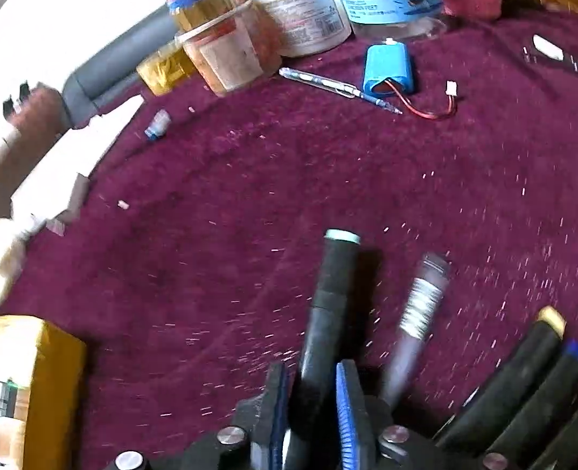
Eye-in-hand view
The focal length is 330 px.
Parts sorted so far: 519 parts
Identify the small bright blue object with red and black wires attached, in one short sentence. It looks like a small battery pack.
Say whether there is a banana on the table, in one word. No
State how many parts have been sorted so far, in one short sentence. So far, 519 parts have been sorted.
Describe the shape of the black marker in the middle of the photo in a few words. A long, thin cylinder
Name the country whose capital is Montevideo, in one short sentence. Montevideo is the capital of Uruguay.
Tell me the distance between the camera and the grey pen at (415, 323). 12.2 cm
